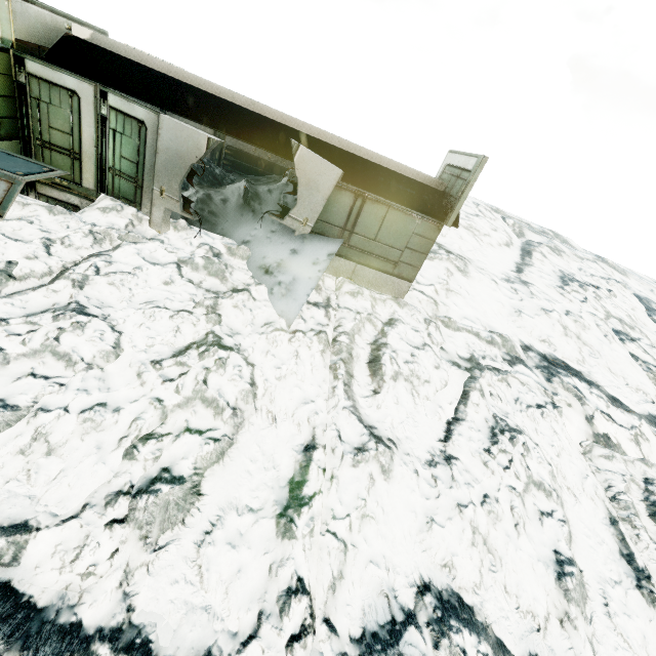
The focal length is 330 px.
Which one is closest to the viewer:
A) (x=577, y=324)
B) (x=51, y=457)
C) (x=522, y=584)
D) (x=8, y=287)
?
(x=51, y=457)

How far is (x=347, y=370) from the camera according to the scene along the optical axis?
7.03m

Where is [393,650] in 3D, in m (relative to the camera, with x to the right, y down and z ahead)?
(0.78, 3.86, 3.93)

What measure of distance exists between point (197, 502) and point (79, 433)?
184cm

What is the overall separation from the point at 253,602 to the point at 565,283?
19.1 m

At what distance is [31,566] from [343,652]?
3.55 m

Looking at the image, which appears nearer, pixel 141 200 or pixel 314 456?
pixel 314 456

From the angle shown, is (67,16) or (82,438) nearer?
(82,438)

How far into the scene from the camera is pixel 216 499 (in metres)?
4.52

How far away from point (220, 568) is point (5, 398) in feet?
11.8

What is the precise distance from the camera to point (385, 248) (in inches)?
369

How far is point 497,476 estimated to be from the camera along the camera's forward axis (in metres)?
6.33

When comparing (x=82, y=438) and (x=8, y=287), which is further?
(x=8, y=287)

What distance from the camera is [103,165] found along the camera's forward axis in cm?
838

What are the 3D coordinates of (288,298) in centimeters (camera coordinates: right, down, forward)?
(-94, -70, 780)

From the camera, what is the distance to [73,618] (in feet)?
10.7

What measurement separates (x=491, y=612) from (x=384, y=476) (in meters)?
2.26

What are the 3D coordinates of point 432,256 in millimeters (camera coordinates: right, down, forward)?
(4138, -2834, 13047)

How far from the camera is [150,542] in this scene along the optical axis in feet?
12.8

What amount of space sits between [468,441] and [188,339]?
5.92 m

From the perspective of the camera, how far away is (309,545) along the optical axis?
4414 millimetres

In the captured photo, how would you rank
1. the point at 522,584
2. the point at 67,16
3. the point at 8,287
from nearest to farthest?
the point at 522,584
the point at 8,287
the point at 67,16

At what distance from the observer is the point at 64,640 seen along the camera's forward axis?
3107mm
